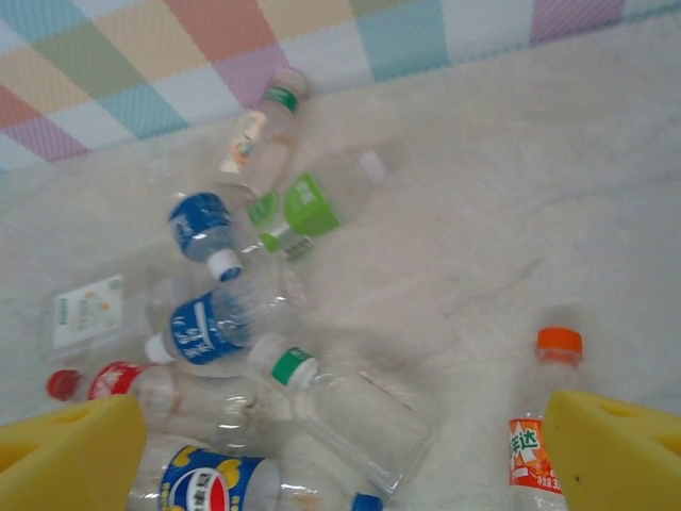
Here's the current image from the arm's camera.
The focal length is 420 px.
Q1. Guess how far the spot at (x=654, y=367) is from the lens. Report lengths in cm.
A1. 30.3 cm.

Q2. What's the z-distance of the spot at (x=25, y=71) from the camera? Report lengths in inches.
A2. 19.3 in.

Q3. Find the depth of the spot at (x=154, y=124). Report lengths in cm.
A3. 57.3 cm.

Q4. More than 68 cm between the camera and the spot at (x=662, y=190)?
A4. No.

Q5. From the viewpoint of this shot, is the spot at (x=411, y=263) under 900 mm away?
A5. Yes.

